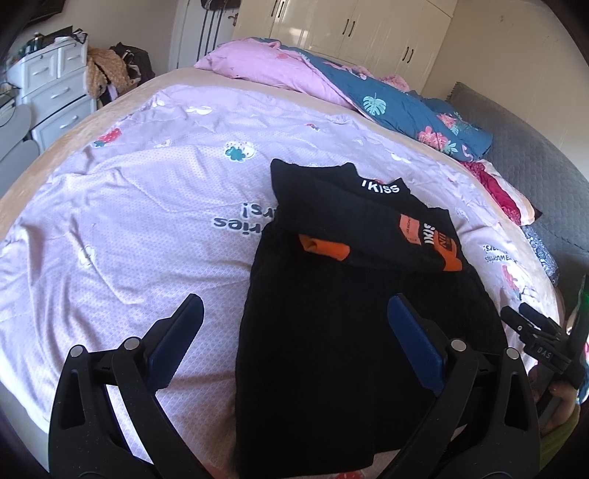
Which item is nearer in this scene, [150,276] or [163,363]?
[163,363]

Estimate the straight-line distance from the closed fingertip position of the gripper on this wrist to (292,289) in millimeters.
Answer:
94

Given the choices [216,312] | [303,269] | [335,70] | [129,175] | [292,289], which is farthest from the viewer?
[335,70]

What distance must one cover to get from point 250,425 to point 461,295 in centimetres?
34.0

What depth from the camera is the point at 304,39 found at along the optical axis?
179.0 cm

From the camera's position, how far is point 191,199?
280mm

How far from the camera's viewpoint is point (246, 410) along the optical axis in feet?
0.43

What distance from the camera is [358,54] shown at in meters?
1.91

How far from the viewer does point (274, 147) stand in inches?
16.27

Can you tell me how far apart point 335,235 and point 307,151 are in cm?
23.4

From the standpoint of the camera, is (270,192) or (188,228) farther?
(270,192)

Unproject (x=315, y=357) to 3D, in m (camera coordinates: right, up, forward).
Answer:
(0.019, -0.107, 0.178)

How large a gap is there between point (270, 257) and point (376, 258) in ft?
0.47

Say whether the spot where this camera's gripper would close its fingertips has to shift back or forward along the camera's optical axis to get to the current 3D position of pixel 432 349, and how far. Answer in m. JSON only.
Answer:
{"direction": "back", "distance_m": 0.068}

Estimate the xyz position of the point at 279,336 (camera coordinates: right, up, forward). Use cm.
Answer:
(-1.2, -8.8, 18.2)

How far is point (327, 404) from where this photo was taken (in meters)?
0.15

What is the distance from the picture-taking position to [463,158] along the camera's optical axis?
1.02 m

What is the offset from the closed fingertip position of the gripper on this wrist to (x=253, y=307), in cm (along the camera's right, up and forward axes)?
(-3.6, -2.9, 6.1)

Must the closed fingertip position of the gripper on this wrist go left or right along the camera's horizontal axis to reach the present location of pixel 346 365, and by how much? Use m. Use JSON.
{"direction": "right", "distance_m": 0.048}

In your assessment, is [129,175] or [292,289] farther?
[129,175]

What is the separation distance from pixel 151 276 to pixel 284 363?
0.15m

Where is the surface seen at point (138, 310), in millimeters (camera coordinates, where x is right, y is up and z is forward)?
(-142, -69, 164)

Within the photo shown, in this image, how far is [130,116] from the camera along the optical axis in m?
0.37

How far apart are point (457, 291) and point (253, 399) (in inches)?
12.89

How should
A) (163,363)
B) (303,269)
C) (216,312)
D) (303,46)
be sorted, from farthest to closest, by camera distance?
(303,46) > (303,269) > (216,312) > (163,363)

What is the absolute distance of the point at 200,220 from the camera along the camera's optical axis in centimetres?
26.1

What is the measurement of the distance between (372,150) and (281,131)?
0.27 metres
